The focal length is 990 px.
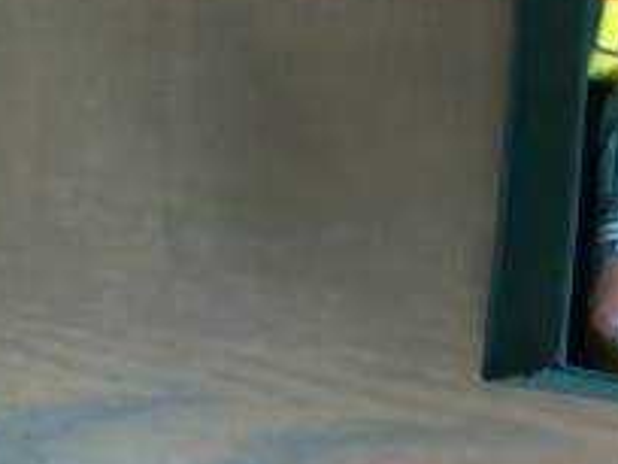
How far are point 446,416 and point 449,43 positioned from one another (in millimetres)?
155

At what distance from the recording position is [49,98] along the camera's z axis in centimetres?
42.4

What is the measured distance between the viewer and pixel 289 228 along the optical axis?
0.421 metres

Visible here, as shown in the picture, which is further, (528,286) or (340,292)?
(340,292)

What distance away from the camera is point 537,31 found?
418 millimetres

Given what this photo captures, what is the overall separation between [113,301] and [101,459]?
6.6 cm

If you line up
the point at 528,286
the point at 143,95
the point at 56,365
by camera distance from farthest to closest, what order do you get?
the point at 143,95 > the point at 56,365 > the point at 528,286

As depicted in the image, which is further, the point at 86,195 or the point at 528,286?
the point at 86,195

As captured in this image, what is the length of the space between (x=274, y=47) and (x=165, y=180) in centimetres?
7.5

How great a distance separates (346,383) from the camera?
0.411 m

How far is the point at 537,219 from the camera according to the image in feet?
1.242

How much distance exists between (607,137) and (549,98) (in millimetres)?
26

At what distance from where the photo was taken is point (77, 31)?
0.431 meters

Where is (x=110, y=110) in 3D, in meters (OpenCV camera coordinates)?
(-0.086, -0.053, 0.425)

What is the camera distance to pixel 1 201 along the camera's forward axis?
0.413m

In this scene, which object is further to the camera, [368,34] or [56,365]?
[368,34]

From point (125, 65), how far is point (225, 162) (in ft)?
0.204

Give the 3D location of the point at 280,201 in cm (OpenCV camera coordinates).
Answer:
(-1.4, -1.3, 42.3)

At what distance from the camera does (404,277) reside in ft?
1.381

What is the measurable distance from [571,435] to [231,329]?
0.136 metres

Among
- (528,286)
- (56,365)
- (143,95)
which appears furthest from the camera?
(143,95)

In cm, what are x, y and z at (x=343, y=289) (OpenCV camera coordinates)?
(1.2, 2.4, 41.8)

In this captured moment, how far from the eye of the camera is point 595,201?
41.7cm
